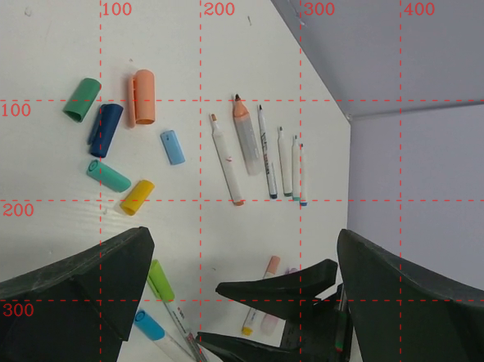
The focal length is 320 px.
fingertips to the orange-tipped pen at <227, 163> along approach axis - 0.178m
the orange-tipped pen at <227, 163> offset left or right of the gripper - Left by 0.027m
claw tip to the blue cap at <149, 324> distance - 0.165m
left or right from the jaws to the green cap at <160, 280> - Left
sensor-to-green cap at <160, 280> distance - 0.274m
